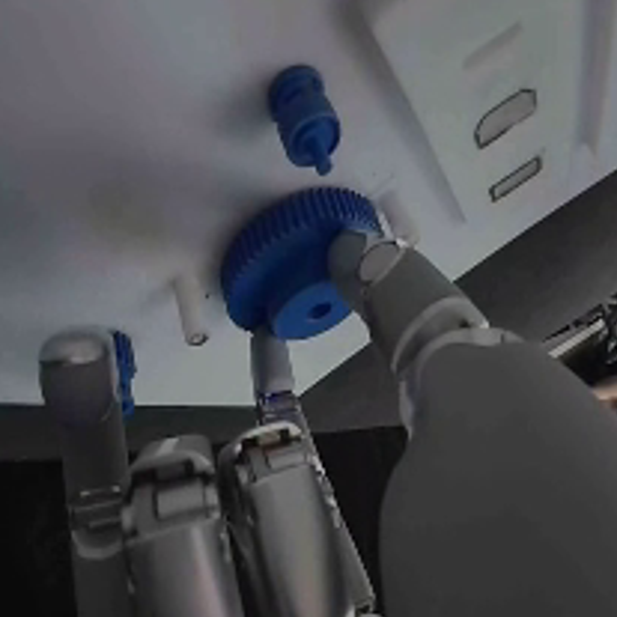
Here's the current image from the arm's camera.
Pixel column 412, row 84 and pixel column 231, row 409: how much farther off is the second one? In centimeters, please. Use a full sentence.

Seen from the camera, pixel column 231, row 409 lies further off than pixel column 412, row 84 by about 16.7 cm.

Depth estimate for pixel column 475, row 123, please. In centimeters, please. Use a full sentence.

From the viewpoint of this photo, pixel column 475, row 123 is 11.7 cm away.

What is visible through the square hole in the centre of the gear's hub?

The hole in the hub is round rather than square, and only a dark interior can be seen in it.

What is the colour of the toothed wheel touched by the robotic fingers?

The toothed wheel is blue.

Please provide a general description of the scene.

A metallic robotic hand holds a toothed gear with a protruding hub against a pale panel. Another part stands on the panel beyond the gear, and a pale peg projects from the surface nearby. Outlined cut-out shapes are visible towards the upper right, and the area beyond the panel is dark.

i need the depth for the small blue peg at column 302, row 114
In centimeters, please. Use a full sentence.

Seen from the camera, the small blue peg at column 302, row 114 lies at a depth of 8.8 cm.

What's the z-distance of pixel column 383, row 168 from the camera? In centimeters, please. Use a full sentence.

The depth of pixel column 383, row 168 is 13.2 cm.

